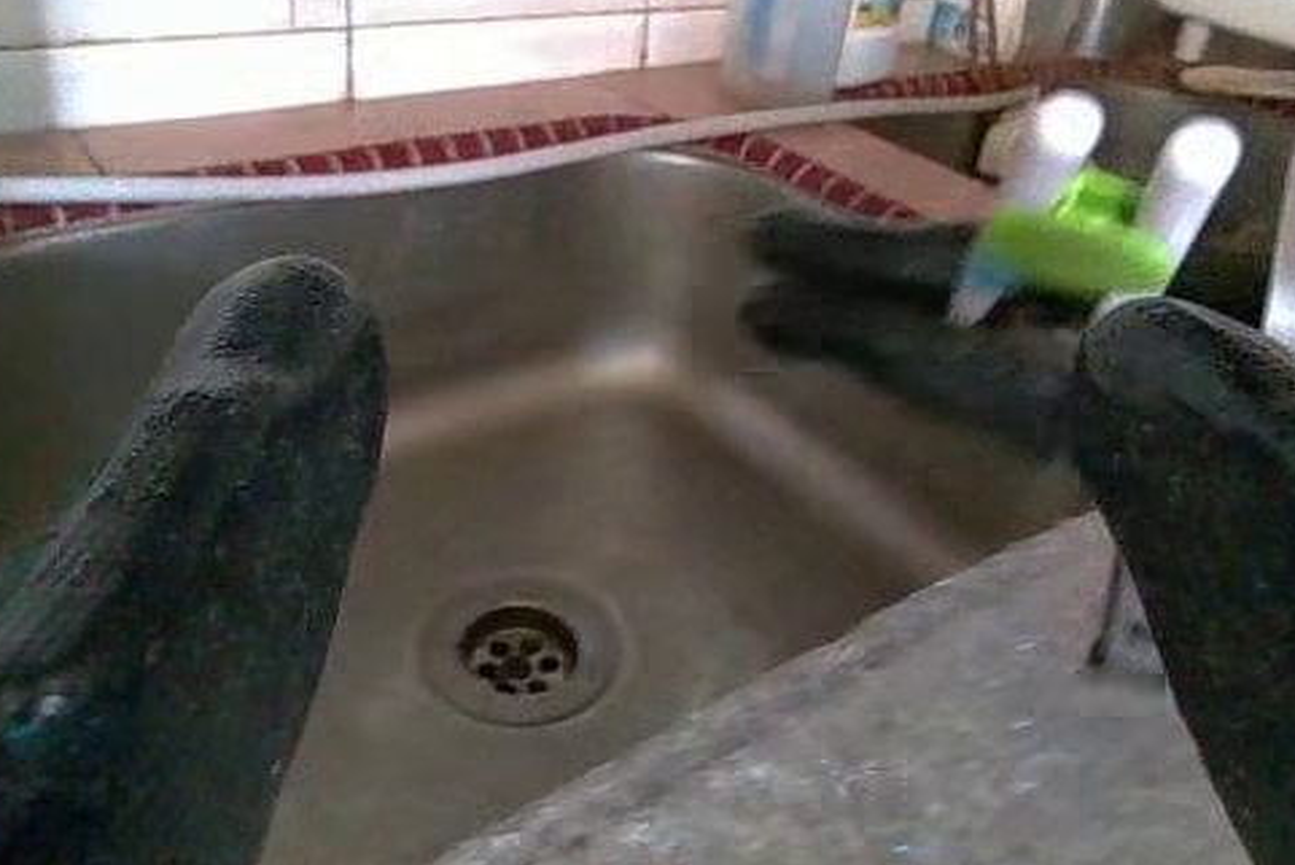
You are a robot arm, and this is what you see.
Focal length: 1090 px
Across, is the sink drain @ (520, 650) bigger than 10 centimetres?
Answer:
no
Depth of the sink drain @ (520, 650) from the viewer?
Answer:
approximately 45.6 centimetres
